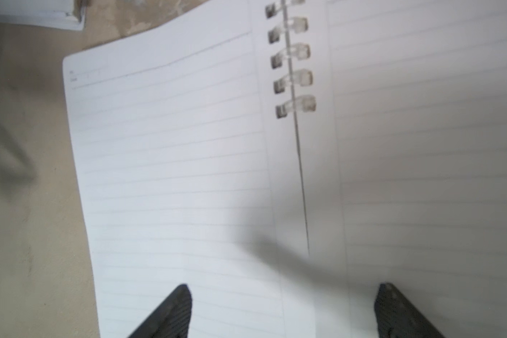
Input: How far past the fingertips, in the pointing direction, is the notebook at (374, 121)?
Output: Approx. 3.3 centimeters.
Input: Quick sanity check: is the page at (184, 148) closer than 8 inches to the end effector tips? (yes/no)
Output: Yes.
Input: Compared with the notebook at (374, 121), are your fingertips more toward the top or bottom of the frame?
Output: Bottom.
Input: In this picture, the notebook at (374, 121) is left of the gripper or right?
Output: Right.
